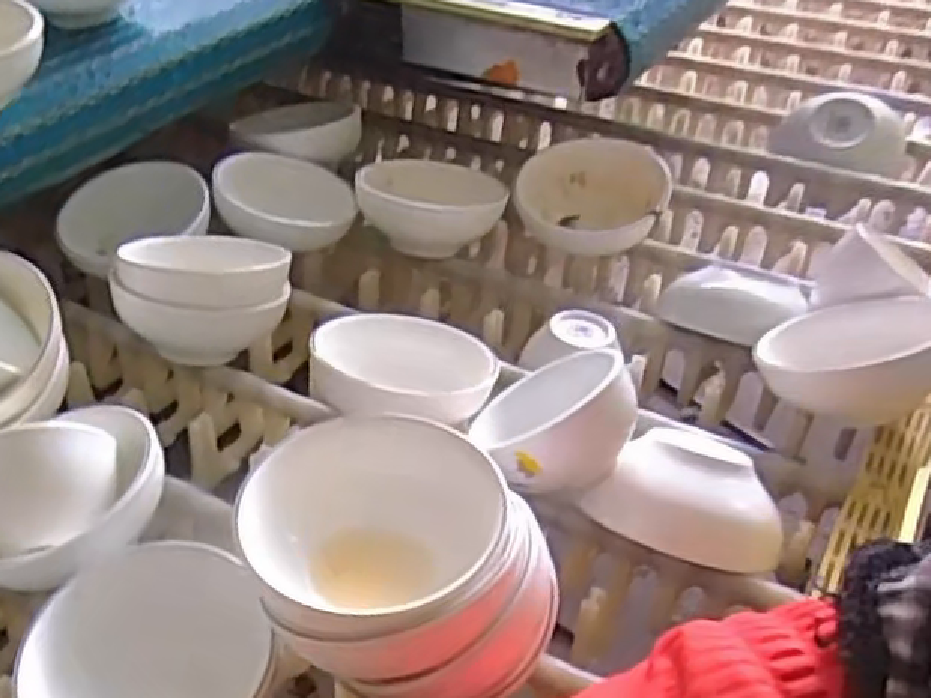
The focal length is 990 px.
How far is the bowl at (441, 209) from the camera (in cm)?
79.0
